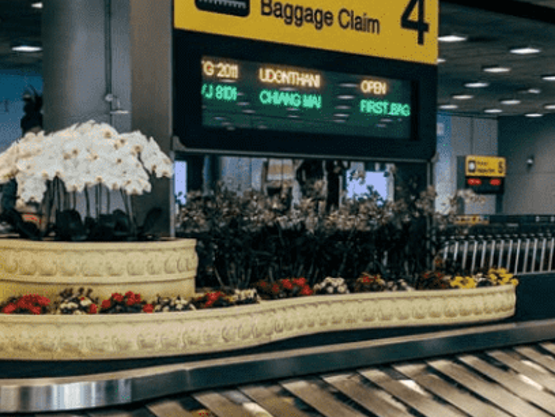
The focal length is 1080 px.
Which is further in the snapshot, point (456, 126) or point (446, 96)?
point (456, 126)

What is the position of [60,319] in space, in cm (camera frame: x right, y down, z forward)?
(-89, 46, 444)

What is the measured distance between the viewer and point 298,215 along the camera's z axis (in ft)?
20.4

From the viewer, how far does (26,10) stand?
57.4 ft

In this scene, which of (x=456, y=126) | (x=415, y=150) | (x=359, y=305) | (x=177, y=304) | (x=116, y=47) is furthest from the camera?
(x=456, y=126)

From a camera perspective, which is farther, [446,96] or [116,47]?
[446,96]

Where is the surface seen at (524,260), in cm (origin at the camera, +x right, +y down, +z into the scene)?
(408, 86, 1766)

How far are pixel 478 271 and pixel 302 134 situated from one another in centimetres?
156

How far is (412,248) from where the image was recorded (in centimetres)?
643

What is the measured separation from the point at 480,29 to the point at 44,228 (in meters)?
14.7

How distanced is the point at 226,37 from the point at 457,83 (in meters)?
22.7

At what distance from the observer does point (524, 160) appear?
3823cm

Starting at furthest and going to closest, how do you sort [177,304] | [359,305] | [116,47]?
[116,47], [359,305], [177,304]

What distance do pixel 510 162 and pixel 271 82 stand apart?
34.0 metres

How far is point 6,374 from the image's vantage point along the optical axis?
158 inches

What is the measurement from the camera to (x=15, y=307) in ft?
15.0

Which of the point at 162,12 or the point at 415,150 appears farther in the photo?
the point at 415,150

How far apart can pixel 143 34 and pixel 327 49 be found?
110cm

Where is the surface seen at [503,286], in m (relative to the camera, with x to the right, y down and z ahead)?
(1.30, 0.45, 6.13)

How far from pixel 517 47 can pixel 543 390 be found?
16637 millimetres

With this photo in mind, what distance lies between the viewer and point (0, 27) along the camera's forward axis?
1924 cm

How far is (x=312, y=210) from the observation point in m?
6.12

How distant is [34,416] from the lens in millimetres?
3781
